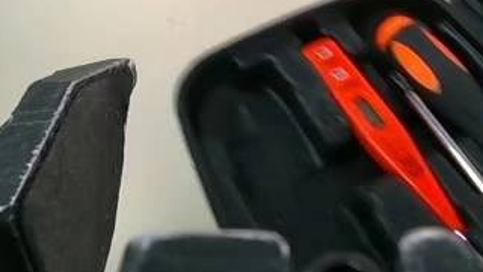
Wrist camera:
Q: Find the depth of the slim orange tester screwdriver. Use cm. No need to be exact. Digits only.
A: 25
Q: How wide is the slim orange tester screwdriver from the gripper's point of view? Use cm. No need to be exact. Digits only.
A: 2
